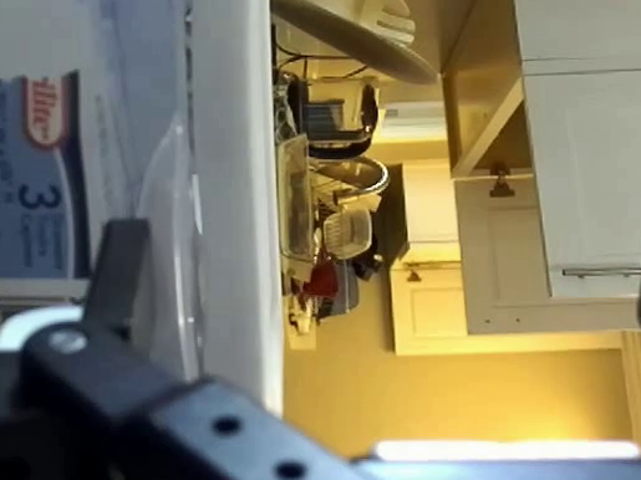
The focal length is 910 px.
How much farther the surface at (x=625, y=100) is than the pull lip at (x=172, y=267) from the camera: 1.4 m.
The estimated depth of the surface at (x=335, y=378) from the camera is 3.9 m.
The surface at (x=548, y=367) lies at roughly 4.0 m from the camera.
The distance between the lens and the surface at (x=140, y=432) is 0.1 m.
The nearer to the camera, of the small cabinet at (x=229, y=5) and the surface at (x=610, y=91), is the small cabinet at (x=229, y=5).
